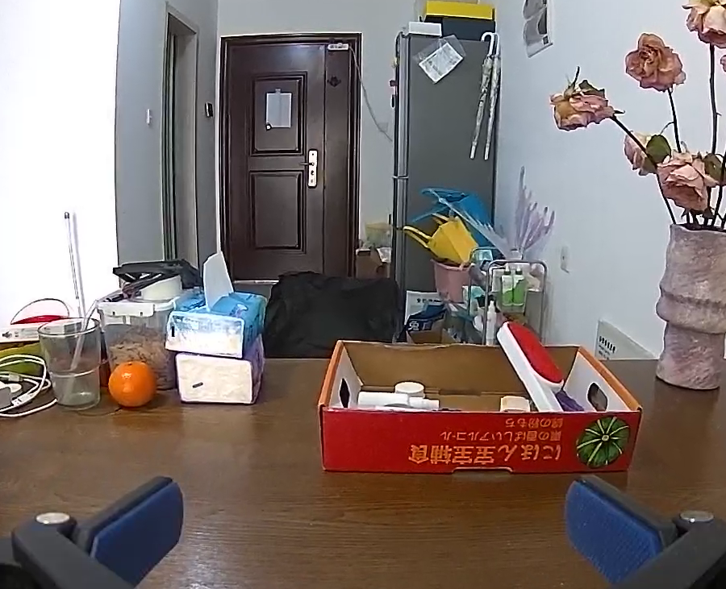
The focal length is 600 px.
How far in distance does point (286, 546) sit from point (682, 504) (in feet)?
1.23

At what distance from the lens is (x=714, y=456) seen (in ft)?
1.94

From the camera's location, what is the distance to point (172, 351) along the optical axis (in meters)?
0.78

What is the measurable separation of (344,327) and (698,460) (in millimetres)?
1539

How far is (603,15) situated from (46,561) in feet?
6.76

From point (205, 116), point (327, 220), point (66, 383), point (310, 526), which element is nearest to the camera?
point (310, 526)

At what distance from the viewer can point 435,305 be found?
3.18m

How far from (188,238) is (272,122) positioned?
4.306ft

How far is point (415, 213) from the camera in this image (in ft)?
10.72

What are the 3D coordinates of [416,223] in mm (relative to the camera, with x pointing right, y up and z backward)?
(284, 380, -3206)

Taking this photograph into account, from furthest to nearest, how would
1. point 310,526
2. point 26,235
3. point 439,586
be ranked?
1. point 26,235
2. point 310,526
3. point 439,586

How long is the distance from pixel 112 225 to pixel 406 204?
1.57 metres

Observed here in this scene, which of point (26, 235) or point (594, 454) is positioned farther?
point (26, 235)

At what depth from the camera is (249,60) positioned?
474.4cm

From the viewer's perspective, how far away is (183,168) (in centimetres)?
418.0

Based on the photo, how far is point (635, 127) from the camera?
1.55 meters

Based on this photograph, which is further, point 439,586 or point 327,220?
point 327,220

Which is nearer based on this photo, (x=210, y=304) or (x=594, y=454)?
(x=594, y=454)

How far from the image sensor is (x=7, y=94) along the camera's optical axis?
2.65 m

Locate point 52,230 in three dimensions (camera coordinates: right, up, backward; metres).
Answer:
(-1.602, 0.348, -2.817)

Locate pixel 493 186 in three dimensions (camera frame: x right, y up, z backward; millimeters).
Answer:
(728, 613, -3311)

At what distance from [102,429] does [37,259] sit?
8.580 feet

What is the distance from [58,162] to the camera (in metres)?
2.75
